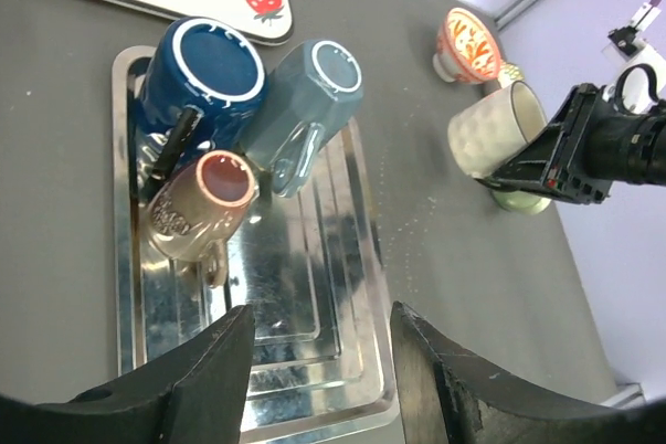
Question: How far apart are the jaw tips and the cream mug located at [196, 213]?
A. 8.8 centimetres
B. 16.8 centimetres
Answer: B

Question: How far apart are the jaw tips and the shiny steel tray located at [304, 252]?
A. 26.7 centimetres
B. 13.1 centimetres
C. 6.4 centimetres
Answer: A

